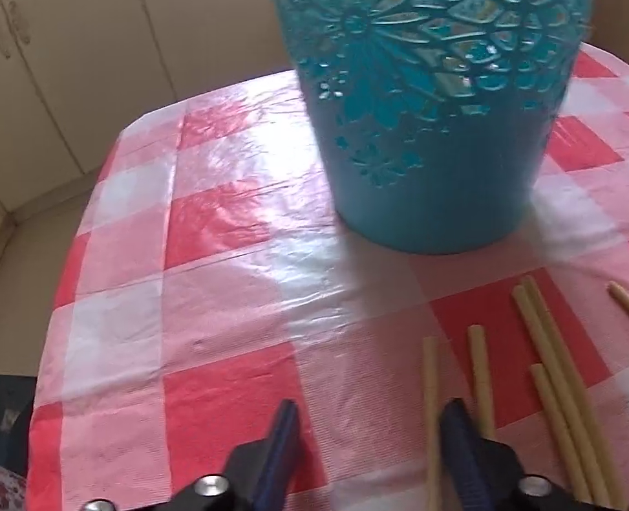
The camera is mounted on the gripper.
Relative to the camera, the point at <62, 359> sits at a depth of 0.162 metres.
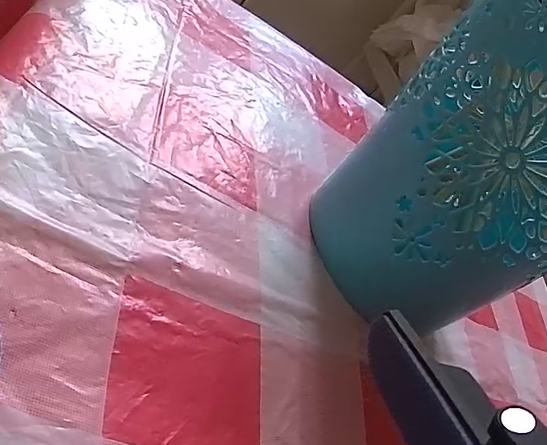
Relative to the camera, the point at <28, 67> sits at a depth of 0.171 metres.
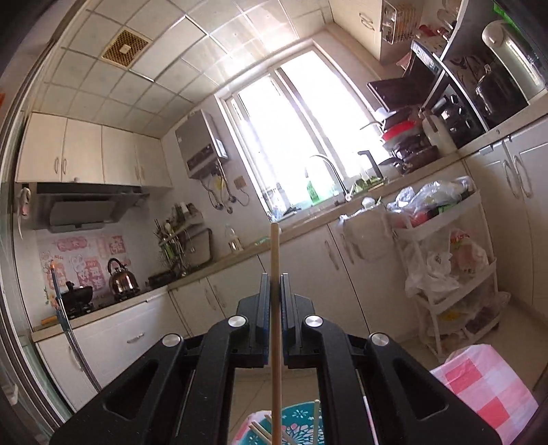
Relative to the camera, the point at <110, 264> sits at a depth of 1.183 metres.
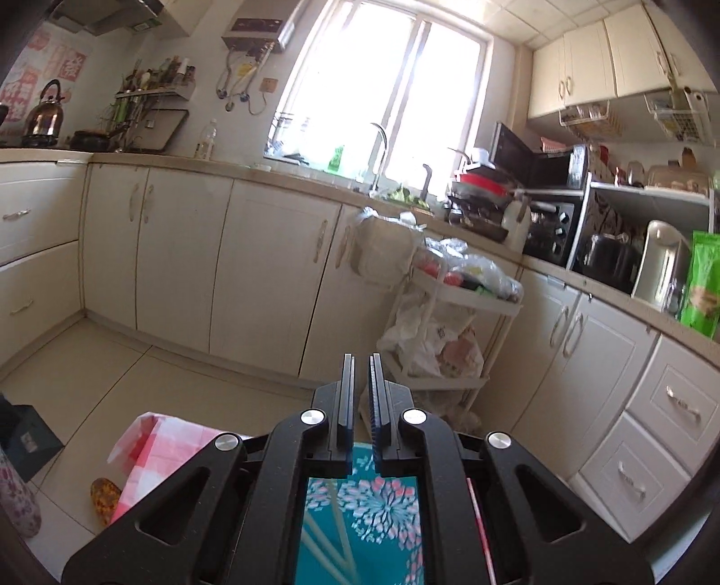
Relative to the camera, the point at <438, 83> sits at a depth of 1.313 metres.
